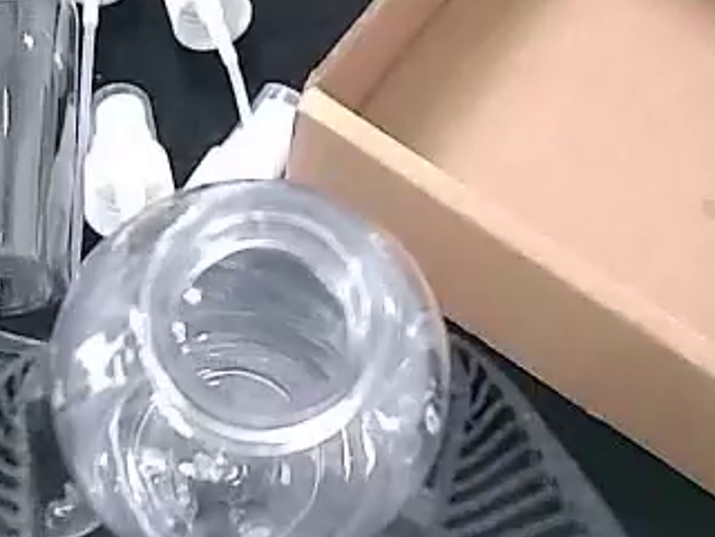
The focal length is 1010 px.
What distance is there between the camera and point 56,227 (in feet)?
0.790

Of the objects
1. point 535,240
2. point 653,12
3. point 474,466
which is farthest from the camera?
point 653,12

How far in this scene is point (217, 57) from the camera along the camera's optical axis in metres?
0.284

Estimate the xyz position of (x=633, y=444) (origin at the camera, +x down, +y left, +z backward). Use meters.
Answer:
(0.044, -0.070, -0.269)

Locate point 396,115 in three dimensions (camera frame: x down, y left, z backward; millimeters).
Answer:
(-44, -11, -291)

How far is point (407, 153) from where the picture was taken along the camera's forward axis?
0.223 meters

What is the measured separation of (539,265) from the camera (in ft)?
0.736

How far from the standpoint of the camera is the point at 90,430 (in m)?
0.113

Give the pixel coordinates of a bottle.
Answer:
[242, 318]

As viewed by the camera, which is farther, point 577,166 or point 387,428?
point 577,166

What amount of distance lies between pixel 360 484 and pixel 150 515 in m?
0.023

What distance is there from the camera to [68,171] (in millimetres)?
250

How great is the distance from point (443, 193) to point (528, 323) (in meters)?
0.046

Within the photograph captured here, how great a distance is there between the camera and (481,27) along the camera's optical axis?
0.304m

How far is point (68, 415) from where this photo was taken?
11.4cm

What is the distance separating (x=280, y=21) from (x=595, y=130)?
0.096 meters

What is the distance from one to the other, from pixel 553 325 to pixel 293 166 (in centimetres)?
7.3

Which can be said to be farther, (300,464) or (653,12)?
(653,12)
